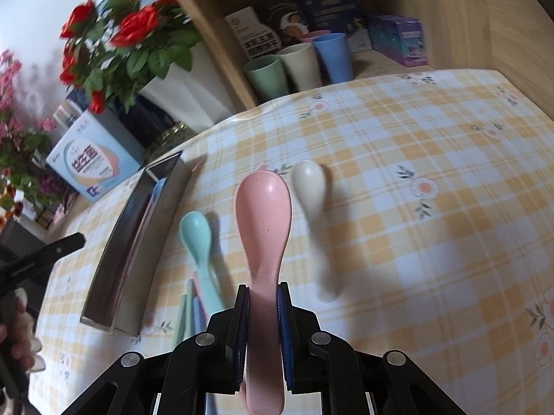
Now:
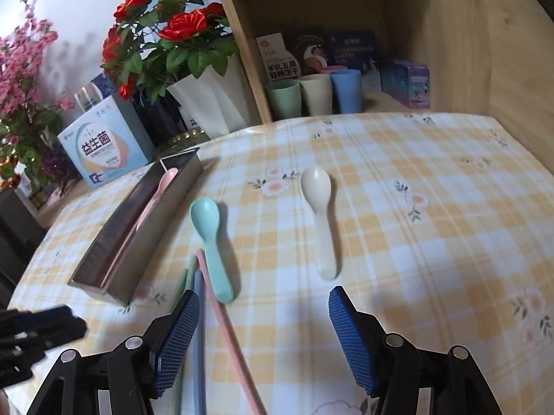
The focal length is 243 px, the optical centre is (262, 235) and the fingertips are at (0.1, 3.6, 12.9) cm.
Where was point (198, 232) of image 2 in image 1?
[191, 252]
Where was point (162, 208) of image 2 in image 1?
[154, 225]
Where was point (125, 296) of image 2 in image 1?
[134, 326]
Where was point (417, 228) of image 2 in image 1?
[426, 227]
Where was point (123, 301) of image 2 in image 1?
[133, 330]
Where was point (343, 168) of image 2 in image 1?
[338, 154]
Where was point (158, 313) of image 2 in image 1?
[166, 342]
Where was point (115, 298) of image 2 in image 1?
[126, 328]
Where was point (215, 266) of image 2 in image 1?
[208, 292]
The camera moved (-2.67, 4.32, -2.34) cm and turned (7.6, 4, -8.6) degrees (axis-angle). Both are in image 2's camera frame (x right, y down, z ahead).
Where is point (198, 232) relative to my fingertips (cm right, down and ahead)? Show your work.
Match in image 1: (191, 252)
Lens distortion: small
With the camera's turn undone = (191, 252) rotated by (-7.6, -4, 8.6) degrees = (167, 273)
Shift in y = 273 - 232 = 41 px
Pixels from centre = 273 - 235 = 38 px
Depth = (focal length * move down - pixels from centre * move ahead) / shift = (243 * 4.32 - 38 * (-2.34)) / 41 = (1049.76 - (-88.92)) / 41 = 1138.68 / 41 = 27.8 cm
Right of the camera ≈ -7.5 cm
Down from the camera ≈ -0.3 cm
From the fingertips = (right, down, depth) - fingertips = (-7.5, -0.3, 27.8) - (0.1, 3.6, 12.9) = (-7.6, -3.9, 14.9) cm
Would closing now pinch that exact spot? no
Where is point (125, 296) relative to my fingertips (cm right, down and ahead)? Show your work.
Match in image 1: (134, 326)
Lens distortion: too large to triangulate
Depth ≈ 23.2 cm
Right of the camera ≈ -15.2 cm
Down from the camera ≈ 6.8 cm
From the fingertips = (right, down, depth) - fingertips = (-15.2, 6.8, 23.2) - (0.1, 3.6, 12.9) = (-15.3, 3.2, 10.3) cm
Would closing now pinch that exact spot? no
